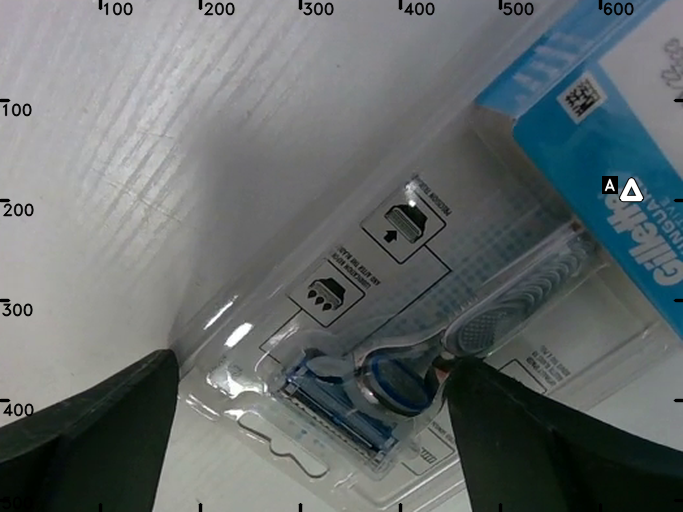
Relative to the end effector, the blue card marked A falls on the right.
